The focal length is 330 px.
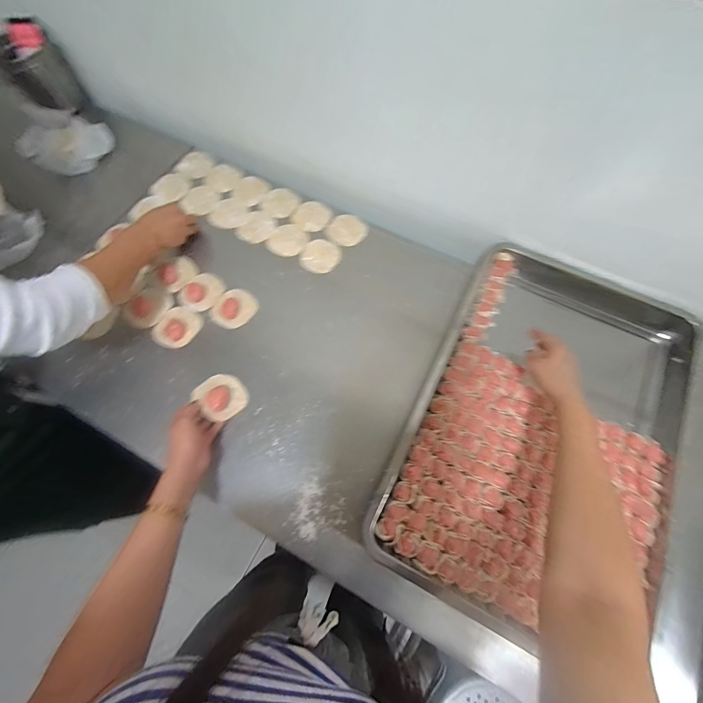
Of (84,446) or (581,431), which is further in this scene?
(84,446)

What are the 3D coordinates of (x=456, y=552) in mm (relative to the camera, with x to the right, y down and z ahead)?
(145, 277, 458)

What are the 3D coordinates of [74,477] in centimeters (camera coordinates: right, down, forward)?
(-51.2, 23.2, 61.5)

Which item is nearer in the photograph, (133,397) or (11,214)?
(133,397)

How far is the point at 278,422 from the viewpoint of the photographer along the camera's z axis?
559 millimetres

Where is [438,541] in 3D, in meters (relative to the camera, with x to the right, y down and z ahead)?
(0.122, 0.266, 0.464)

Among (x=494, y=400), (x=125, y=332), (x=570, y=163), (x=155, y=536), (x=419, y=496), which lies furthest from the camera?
(x=570, y=163)

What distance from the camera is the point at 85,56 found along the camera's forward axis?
78.8cm

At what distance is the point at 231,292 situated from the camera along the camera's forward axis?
642 mm

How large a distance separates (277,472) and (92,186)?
2.684 feet

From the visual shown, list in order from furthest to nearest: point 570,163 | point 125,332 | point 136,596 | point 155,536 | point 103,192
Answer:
point 103,192, point 570,163, point 125,332, point 155,536, point 136,596

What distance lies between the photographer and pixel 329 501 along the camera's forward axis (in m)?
0.513

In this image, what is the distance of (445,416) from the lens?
53.2cm

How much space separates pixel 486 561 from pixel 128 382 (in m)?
0.637

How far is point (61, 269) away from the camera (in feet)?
1.488

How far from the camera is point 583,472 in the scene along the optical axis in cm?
34.3

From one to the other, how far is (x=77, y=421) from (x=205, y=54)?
93.8 centimetres

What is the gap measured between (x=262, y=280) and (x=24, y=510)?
1.838ft

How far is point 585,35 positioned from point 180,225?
2.691ft

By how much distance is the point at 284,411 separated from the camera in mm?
565

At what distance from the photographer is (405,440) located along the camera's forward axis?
0.512 metres

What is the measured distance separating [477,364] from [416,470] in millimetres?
205

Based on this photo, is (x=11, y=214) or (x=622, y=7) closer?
(x=622, y=7)
